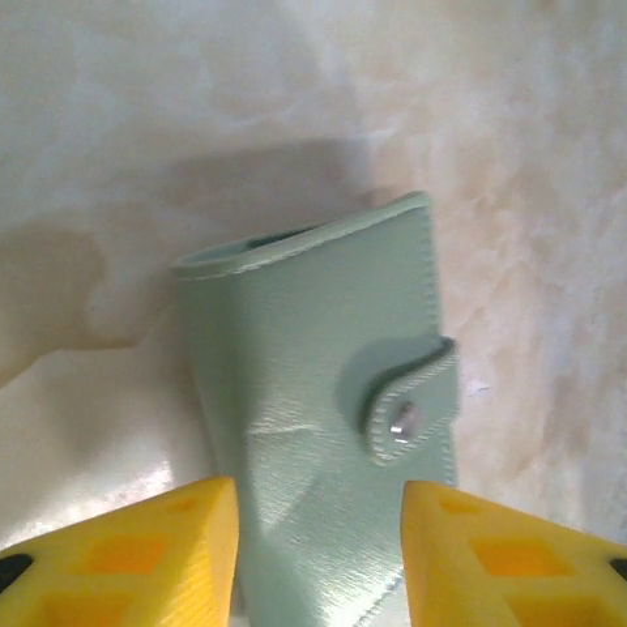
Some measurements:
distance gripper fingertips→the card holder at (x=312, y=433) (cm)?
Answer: 2.0
